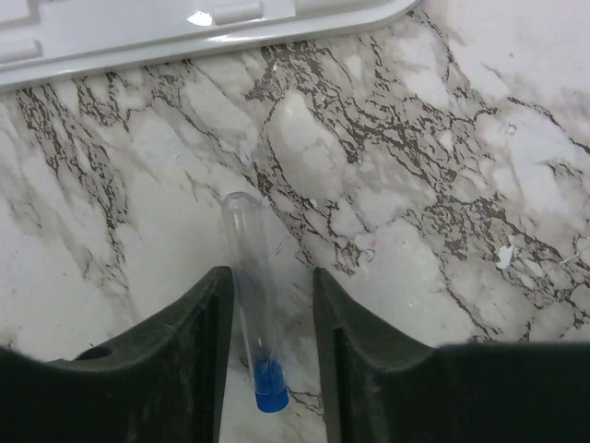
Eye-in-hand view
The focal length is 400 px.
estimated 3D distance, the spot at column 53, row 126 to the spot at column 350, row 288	5 inches
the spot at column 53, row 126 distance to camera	6 inches
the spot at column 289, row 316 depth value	6 inches
